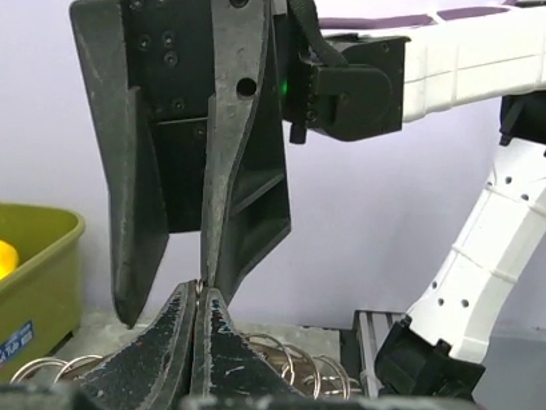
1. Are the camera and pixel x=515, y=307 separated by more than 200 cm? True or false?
False
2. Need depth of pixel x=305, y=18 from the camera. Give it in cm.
~28.9 cm
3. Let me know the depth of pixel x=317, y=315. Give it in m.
~0.827 m
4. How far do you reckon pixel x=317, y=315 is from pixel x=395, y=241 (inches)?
~6.7 in
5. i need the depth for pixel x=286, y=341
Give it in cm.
~74.1 cm
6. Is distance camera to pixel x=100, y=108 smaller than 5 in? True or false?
False
